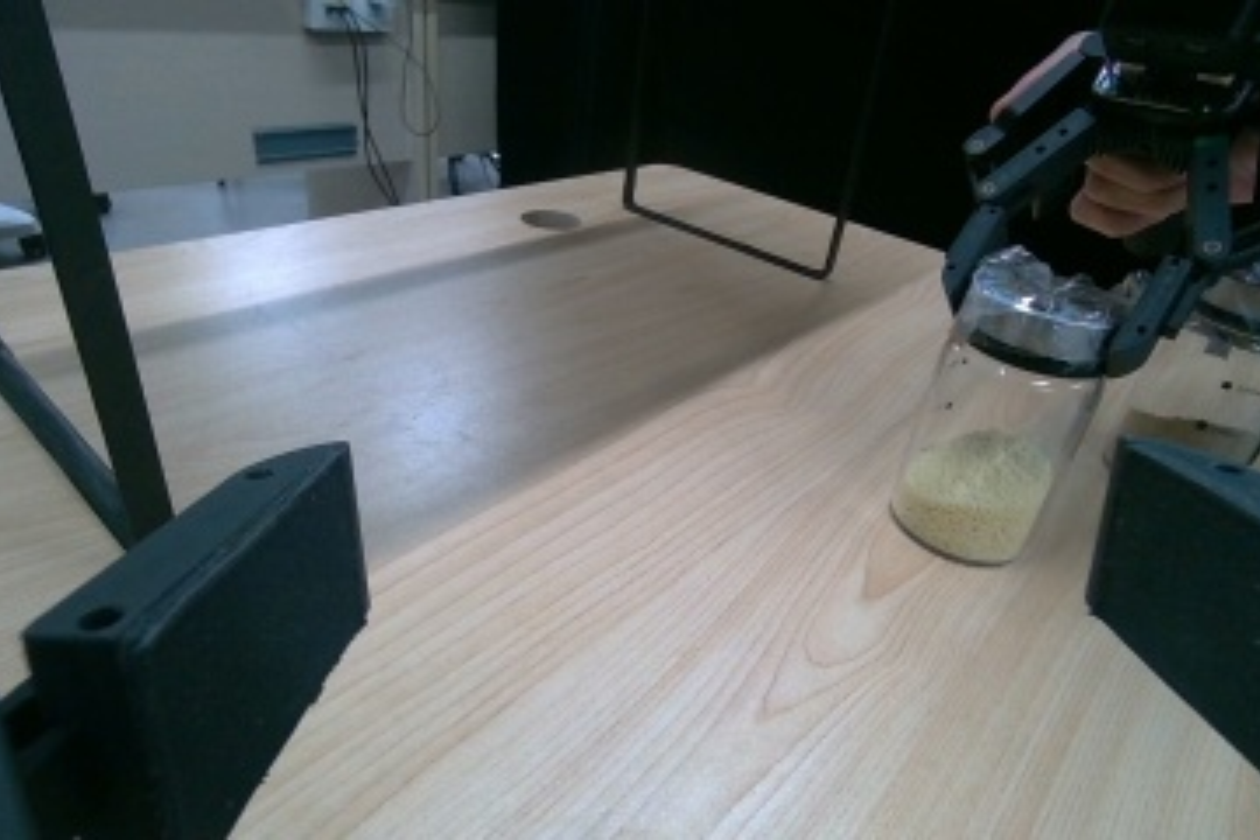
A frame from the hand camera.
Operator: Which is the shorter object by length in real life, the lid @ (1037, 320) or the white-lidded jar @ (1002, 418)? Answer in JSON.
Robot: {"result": "lid"}
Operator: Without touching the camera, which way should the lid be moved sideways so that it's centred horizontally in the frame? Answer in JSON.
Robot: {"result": "left"}
